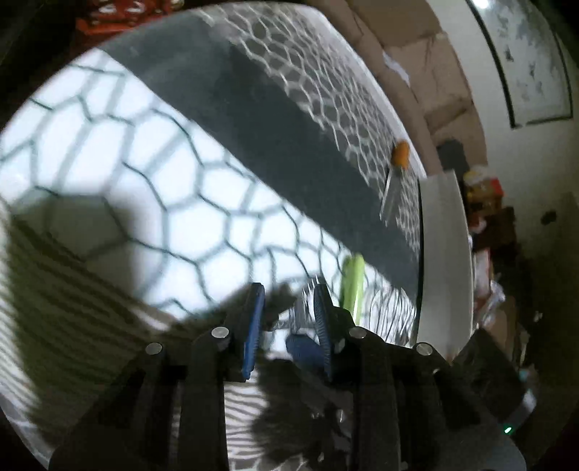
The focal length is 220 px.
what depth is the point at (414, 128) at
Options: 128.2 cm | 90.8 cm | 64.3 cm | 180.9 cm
90.8 cm
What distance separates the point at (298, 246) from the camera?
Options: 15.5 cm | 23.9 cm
15.5 cm
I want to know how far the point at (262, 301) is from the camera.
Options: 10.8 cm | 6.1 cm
10.8 cm
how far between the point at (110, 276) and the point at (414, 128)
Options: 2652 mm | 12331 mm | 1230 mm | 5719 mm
1230 mm
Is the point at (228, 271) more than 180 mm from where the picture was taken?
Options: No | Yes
No
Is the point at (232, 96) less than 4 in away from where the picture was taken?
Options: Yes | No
No
